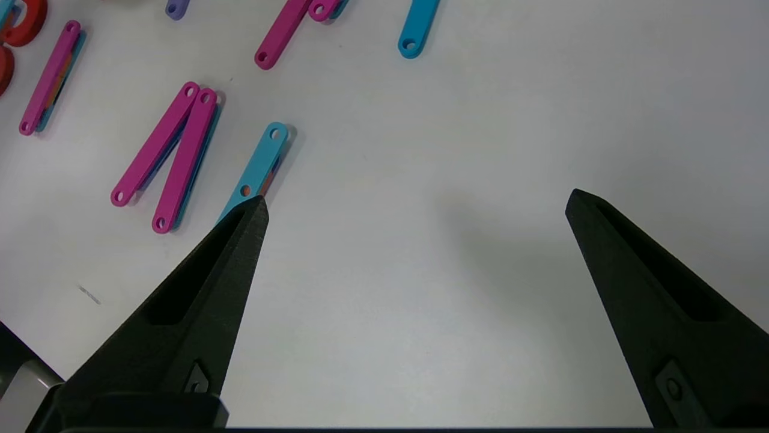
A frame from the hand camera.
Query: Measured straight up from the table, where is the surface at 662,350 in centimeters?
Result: 16.4 cm
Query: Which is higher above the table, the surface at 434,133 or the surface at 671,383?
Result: the surface at 671,383
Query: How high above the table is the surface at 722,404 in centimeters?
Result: 17.7 cm
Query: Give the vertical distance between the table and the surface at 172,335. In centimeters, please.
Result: 20.1 cm
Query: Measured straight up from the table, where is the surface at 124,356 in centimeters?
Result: 20.6 cm
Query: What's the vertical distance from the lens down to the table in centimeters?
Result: 26.1 cm
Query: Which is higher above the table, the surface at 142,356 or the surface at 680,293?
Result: the surface at 142,356
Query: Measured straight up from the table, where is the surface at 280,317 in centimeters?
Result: 0.0 cm
